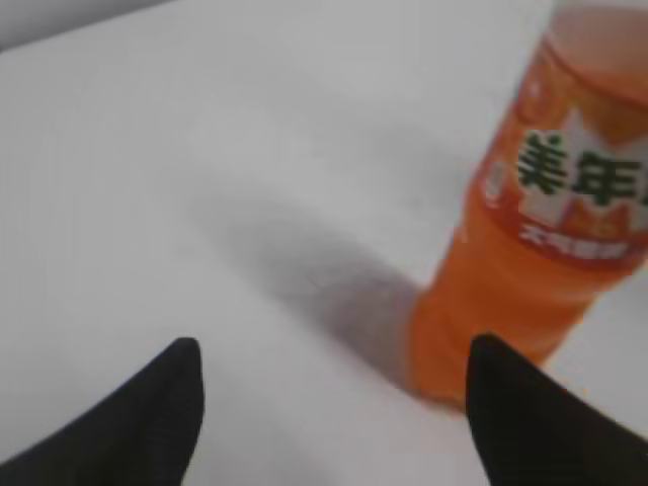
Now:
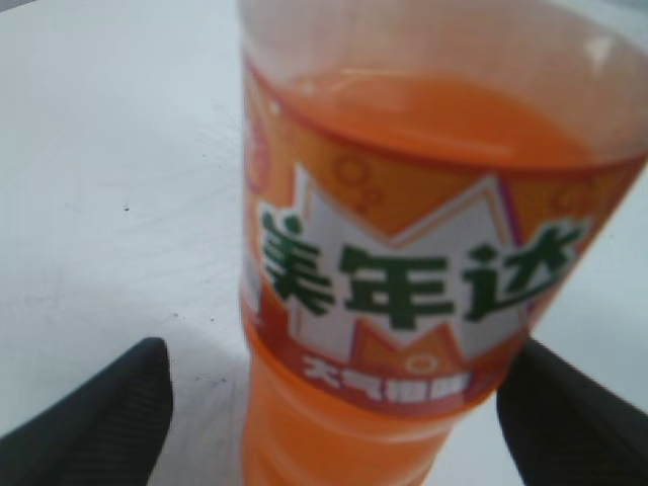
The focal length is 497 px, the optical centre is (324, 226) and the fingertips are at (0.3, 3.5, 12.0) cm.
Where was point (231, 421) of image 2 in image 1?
[391, 311]
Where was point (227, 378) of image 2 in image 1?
[388, 284]
